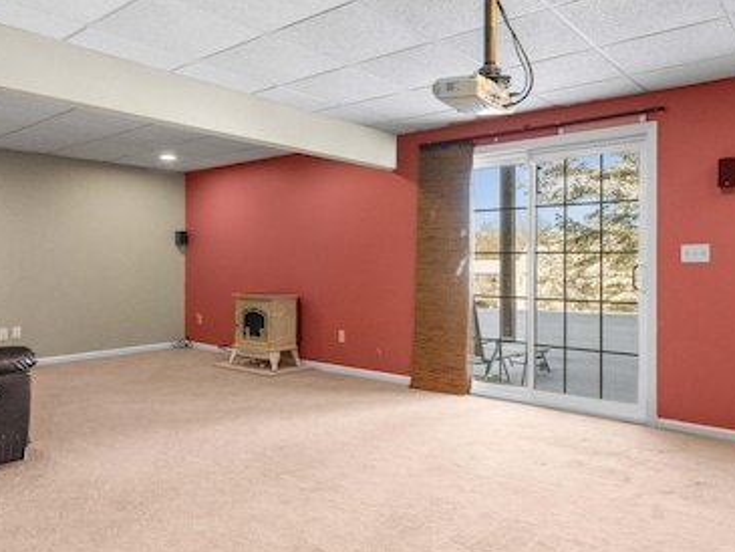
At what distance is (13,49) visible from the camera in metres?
3.23

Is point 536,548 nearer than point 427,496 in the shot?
Yes

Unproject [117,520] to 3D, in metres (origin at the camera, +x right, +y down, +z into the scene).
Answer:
(-1.14, 1.11, 2.71)

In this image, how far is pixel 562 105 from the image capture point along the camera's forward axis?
15.2 ft

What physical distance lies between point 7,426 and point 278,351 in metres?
3.25

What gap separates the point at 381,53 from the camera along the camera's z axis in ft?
11.5

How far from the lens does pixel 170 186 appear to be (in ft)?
26.3

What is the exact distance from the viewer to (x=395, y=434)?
13.4ft

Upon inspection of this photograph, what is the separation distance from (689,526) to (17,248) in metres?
6.82

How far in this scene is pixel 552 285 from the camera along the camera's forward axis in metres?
4.93

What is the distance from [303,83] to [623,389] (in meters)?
3.79

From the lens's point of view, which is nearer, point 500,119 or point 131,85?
point 131,85

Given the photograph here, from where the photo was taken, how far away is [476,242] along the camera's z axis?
5.30 meters

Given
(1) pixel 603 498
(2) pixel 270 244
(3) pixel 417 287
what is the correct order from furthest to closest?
(2) pixel 270 244, (3) pixel 417 287, (1) pixel 603 498

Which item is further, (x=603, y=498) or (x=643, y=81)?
(x=643, y=81)

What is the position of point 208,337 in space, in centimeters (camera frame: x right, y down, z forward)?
(-212, 81, 787)

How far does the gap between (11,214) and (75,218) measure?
690 millimetres

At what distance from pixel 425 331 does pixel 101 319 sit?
4241mm

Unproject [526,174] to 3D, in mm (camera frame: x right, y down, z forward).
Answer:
(1373, -880, 4997)

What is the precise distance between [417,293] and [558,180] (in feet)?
5.32

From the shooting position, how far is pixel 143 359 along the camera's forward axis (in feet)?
23.1

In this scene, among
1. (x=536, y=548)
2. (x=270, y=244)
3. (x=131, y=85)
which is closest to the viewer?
(x=536, y=548)

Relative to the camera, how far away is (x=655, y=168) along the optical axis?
4260 millimetres
